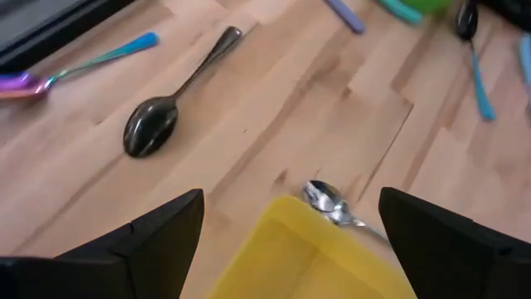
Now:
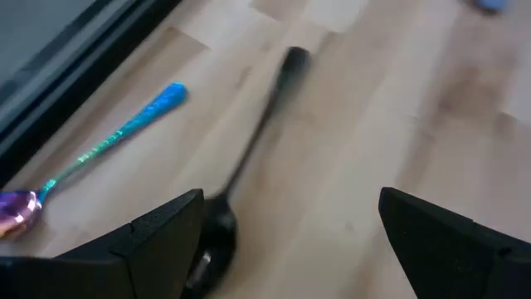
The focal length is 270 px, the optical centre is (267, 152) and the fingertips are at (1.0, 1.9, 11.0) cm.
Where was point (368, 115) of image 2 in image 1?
[270, 74]
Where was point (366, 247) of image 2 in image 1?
[252, 144]
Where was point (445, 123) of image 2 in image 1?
[313, 87]
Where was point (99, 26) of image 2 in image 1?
out of view
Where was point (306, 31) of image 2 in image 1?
[242, 19]
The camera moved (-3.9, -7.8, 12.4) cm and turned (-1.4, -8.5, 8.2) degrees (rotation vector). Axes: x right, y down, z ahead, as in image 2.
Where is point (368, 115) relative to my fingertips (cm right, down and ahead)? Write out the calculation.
Match in image 1: (270, 74)
Lens distortion: small
With the camera's turn undone = (270, 74) rotated by (1.4, 8.5, -8.2) degrees = (299, 63)
Shift in x = 299 - 368 = -69 px
Pixels from centre = 299 - 267 = 32 px
Depth = (focal length × move right - pixels from centre × move ahead) / shift = (270 × (-3.9) - 32 × 12.4) / (-69) = (-1053 - 396.8) / (-69) = -1449.8 / (-69) = 21.0 cm
Right of the camera = (x - centre x) × depth / focal length = (368 - 267) × 21.0 / 270 = 7.9 cm
Down from the camera = (y - centre y) × depth / focal length = (115 - 152) × 21.0 / 270 = -2.9 cm
From the fingertips = (right, down, depth) - fingertips = (7.9, -2.9, 21.0) - (1.0, 1.9, 11.0) = (6.9, -4.8, 10.0) cm
Between the fingers? no
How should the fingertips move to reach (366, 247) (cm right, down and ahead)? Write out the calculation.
Match in image 1: (252, 144)
Lens distortion: small
With the camera's turn undone = (252, 144) rotated by (1.4, 8.5, -8.2) degrees = (291, 137)
Shift in y = 137 - 247 = -110 px
Pixels from centre = 137 - 152 = -15 px
Depth = (focal length × move down - pixels from centre × move ahead) / shift = (270 × (-7.8) - (-15) × 12.4) / (-110) = (-2106 - (-186)) / (-110) = -1920 / (-110) = 17.5 cm
Right of the camera = (x - centre x) × depth / focal length = (366 - 267) × 17.5 / 270 = 6.4 cm
Down from the camera = (y - centre y) × depth / focal length = (247 - 152) × 17.5 / 270 = 6.2 cm
From the fingertips = (right, down, depth) - fingertips = (6.4, 6.2, 17.5) - (1.0, 1.9, 11.0) = (5.4, 4.3, 6.5) cm
Between the fingers? no
